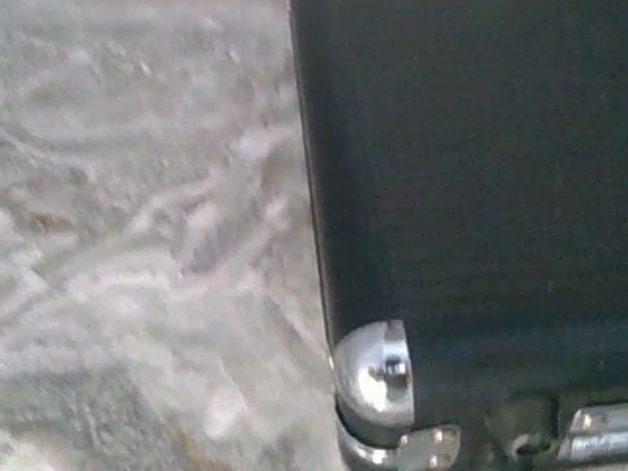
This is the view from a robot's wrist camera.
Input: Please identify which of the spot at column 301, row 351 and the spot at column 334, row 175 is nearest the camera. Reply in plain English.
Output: The spot at column 334, row 175 is nearer.
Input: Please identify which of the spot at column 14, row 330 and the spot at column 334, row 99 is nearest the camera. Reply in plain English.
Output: The spot at column 334, row 99 is nearer.
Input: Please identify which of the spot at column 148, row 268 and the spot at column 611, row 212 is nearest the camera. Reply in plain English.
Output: The spot at column 611, row 212 is nearer.
